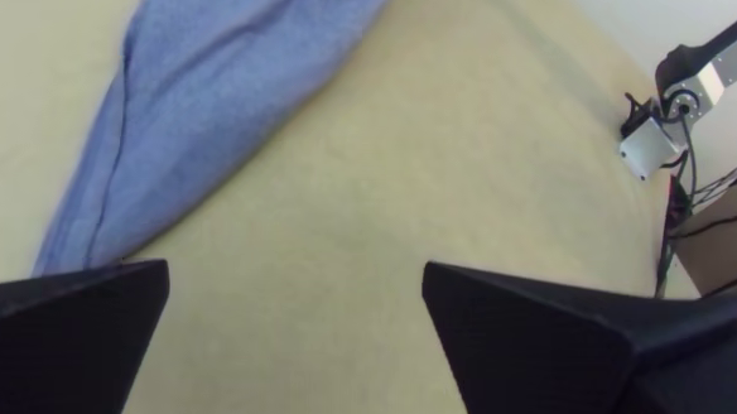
distance camera the spot at pixel 327,141
No need to be exact.

Its depth is about 296 millimetres.

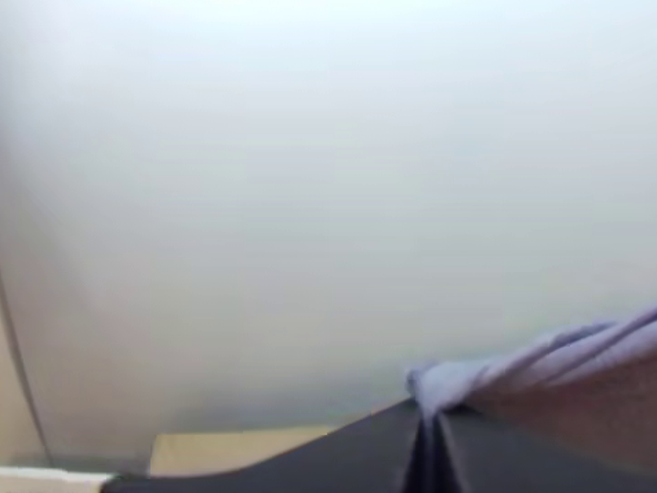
distance camera the spot at pixel 73,426
No need to be exact.

Its depth is about 871 millimetres.

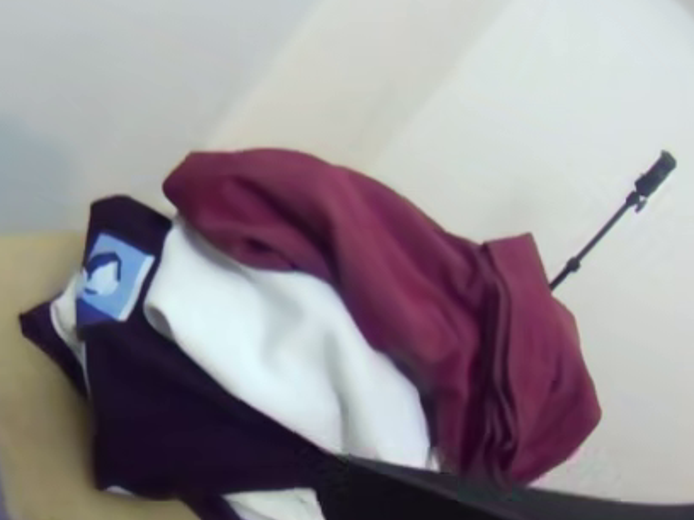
distance camera the spot at pixel 104,374
No need to be exact.

Its depth is about 293 millimetres.

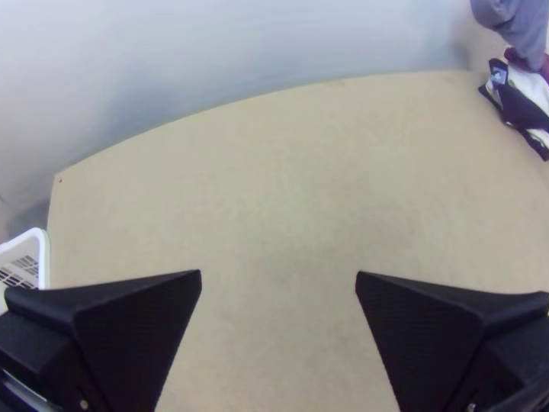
distance camera the spot at pixel 266,86
No need to be exact.

Its depth is about 581 millimetres.

